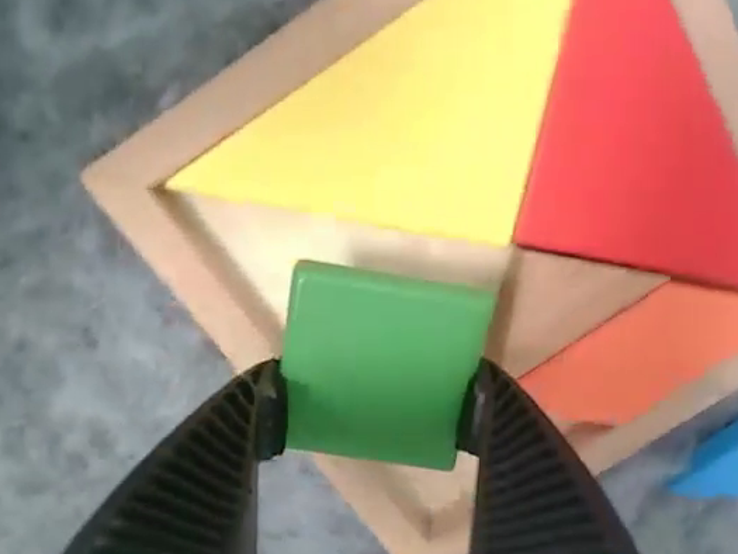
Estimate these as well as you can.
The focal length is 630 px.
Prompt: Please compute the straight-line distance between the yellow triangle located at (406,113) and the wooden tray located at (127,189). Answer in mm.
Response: 55

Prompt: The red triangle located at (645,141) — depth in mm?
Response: 125

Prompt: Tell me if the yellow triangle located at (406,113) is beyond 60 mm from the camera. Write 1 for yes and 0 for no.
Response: 1

